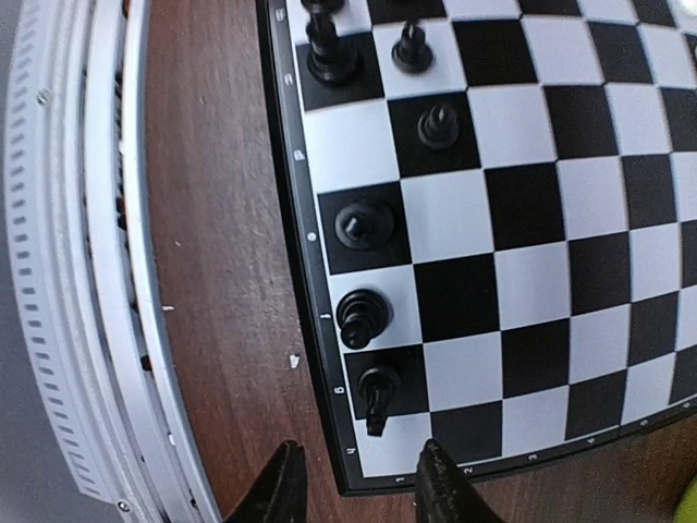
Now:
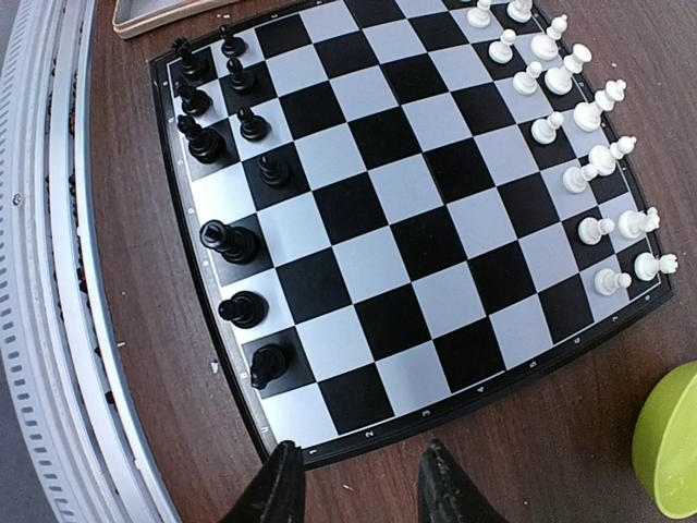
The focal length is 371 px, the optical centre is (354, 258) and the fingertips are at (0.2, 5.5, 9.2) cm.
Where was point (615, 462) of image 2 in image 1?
[657, 511]
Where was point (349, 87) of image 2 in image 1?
[547, 37]
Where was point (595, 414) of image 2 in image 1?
[662, 469]
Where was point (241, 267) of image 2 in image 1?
[365, 255]
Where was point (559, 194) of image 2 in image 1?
out of view
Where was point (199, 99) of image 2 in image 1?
out of view
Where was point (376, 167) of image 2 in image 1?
[567, 159]
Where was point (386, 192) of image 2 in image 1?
[572, 196]
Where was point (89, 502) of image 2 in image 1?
[107, 458]
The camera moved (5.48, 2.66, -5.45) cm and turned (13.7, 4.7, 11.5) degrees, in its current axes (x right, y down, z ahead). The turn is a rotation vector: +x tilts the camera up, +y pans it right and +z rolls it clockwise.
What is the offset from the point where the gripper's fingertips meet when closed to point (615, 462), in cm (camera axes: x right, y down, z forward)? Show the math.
In image 1: (657, 511)
Lens distortion: too large to triangulate
Depth by eye: about 18.8 cm
Right of the camera: about 18.5 cm
Down from the camera: about 14.4 cm
Offset = (right, down, depth) - fingertips = (18.5, 14.4, 18.8) - (0.2, 5.5, 9.2) = (18.3, 8.9, 9.6) cm
Between the fingers? no
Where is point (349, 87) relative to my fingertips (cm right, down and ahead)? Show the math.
In image 1: (547, 37)
Lens distortion: too large to triangulate
Depth by eye: about 20.0 cm
Right of the camera: about -0.3 cm
Down from the camera: about -10.0 cm
Offset = (right, down, depth) - fingertips = (-0.3, -10.0, 20.0) - (0.2, 5.5, 9.2) = (-0.5, -15.5, 10.8) cm
Between the fingers? no
